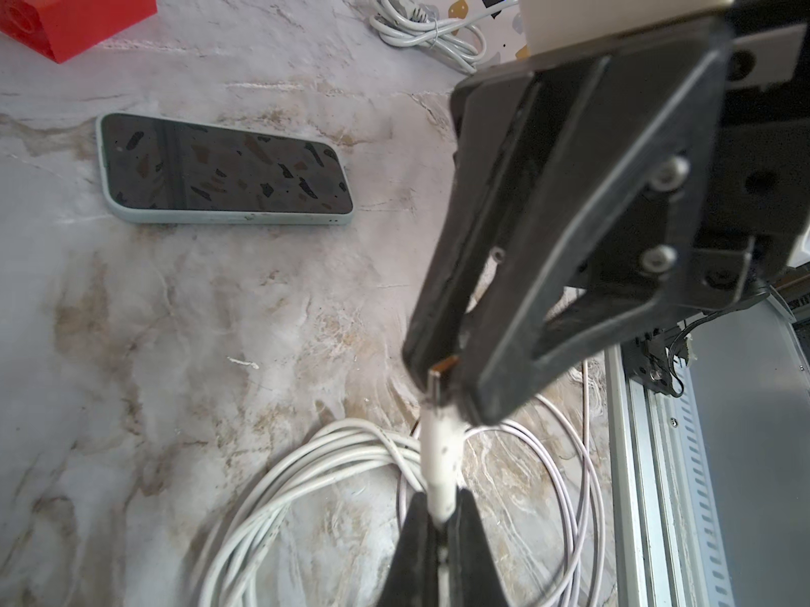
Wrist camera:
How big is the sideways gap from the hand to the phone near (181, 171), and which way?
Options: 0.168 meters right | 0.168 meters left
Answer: 0.168 meters left
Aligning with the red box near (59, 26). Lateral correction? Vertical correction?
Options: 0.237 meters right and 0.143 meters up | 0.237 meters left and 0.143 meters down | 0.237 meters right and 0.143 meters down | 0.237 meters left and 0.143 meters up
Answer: 0.237 meters left and 0.143 meters up
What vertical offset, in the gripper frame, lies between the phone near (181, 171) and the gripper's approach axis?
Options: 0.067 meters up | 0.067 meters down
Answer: 0.067 meters up
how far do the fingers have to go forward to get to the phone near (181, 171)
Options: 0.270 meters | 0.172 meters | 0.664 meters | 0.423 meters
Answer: 0.172 meters
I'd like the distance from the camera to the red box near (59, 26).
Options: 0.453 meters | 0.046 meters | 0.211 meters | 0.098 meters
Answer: 0.211 meters
